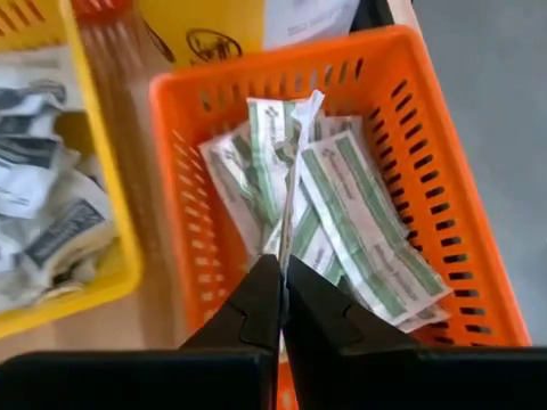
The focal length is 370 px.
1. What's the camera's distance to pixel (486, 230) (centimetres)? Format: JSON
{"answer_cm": 14.1}
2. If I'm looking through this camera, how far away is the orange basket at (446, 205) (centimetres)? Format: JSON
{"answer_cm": 15.6}
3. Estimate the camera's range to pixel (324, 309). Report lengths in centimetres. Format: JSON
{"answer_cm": 7.2}
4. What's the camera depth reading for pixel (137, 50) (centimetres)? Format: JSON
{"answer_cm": 21.0}
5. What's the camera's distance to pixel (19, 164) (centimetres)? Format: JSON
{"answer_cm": 16.3}
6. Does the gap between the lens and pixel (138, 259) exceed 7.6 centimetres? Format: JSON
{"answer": true}
